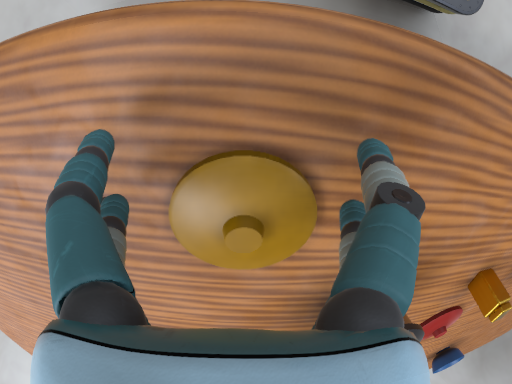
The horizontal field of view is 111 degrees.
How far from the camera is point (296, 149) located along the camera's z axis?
0.15 meters

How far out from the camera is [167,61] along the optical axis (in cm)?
11.4

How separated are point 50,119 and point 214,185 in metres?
0.11

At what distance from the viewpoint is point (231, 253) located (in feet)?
0.58

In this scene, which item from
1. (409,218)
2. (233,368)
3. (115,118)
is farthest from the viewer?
(115,118)

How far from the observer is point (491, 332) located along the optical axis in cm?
56.3

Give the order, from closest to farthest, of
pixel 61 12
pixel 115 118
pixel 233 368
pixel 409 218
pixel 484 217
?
pixel 233 368
pixel 409 218
pixel 115 118
pixel 484 217
pixel 61 12

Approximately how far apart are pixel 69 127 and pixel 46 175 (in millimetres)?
48

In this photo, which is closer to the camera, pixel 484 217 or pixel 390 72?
pixel 390 72

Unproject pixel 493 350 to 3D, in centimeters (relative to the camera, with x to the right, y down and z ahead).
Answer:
(210.5, 140.5, 134.1)

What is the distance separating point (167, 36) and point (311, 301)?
0.816ft

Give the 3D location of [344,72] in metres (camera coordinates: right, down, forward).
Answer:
(0.046, -0.062, 0.121)

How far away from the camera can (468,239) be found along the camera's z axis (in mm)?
212

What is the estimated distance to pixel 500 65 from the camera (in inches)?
30.80

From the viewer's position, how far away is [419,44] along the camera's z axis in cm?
11.2

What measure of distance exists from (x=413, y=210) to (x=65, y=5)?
115.5cm

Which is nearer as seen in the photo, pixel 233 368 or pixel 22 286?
pixel 233 368

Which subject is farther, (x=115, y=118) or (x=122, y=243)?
(x=115, y=118)

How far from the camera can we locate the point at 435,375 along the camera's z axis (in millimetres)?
1304

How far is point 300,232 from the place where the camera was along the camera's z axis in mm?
171

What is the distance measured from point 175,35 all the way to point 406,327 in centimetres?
25.0

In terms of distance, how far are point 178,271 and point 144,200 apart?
2.93 inches

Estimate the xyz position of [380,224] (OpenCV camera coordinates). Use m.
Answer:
(0.033, 0.009, 0.064)
